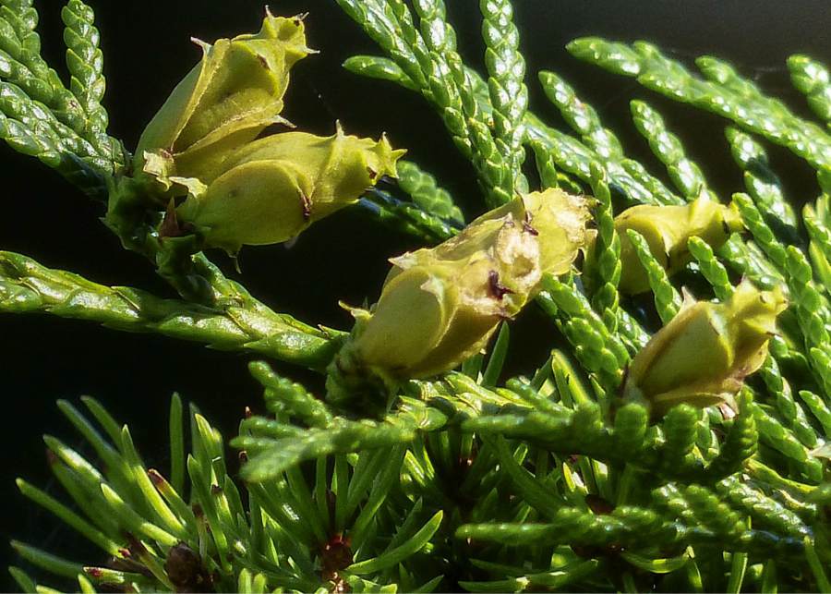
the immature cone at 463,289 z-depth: 0.06 m
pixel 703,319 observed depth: 0.07 m
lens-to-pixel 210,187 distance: 0.07 m
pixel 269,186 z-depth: 0.07 m
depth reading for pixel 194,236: 0.07 m
